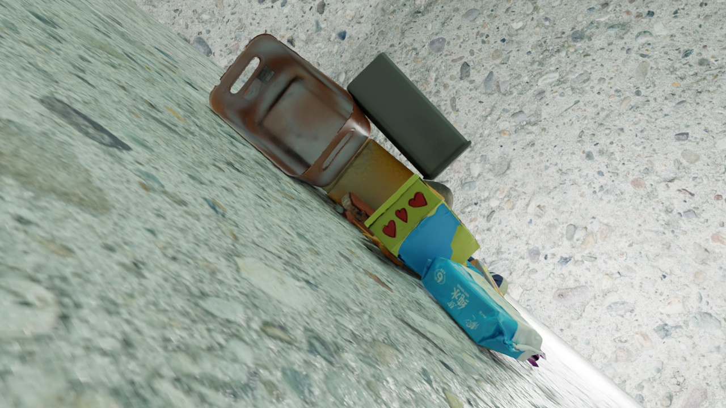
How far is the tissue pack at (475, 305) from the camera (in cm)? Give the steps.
Opposite edges: (433, 259), (536, 366)
Real span parallel to the image plane ≈ 22.9 cm
Apparent span = √((536 − 433)² + (366 − 259)²) = 149 px
Focal length ≈ 520 px
Distance from the camera = focal length × real span ÷ apparent span = 520 × 22.9 ÷ 149 = 79.9 cm
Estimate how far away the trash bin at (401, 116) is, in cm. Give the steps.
Opposite edges: (361, 71), (450, 164)
Real span parallel to the image plane ≈ 24.1 cm
Apparent span = √((450 − 361)² + (164 − 71)²) = 129 px
Distance from the camera = focal length × real span ÷ apparent span = 520 × 24.1 ÷ 129 = 97.1 cm
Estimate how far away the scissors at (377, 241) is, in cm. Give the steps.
Opposite edges: (352, 220), (401, 266)
Real span parallel to the image plane ≈ 11.8 cm
Apparent span = √((401 − 352)² + (266 − 220)²) = 67 px
Distance from the camera = focal length × real span ÷ apparent span = 520 × 11.8 ÷ 67 = 91.6 cm
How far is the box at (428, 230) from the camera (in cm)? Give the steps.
Opposite edges: (395, 192), (464, 263)
Real span parallel to the image plane ≈ 17.0 cm
Apparent span = √((464 − 395)² + (263 − 192)²) = 99 px
Distance from the camera = focal length × real span ÷ apparent span = 520 × 17.0 ÷ 99 = 89.3 cm
